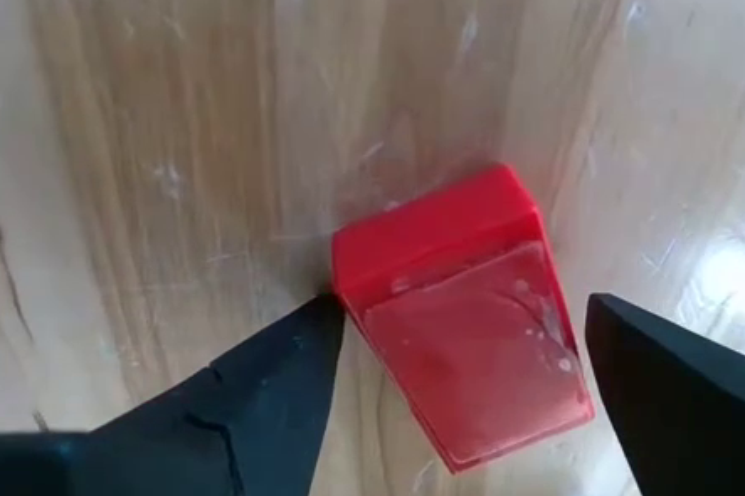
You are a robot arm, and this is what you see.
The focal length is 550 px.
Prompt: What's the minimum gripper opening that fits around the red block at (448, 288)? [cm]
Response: 3.2 cm

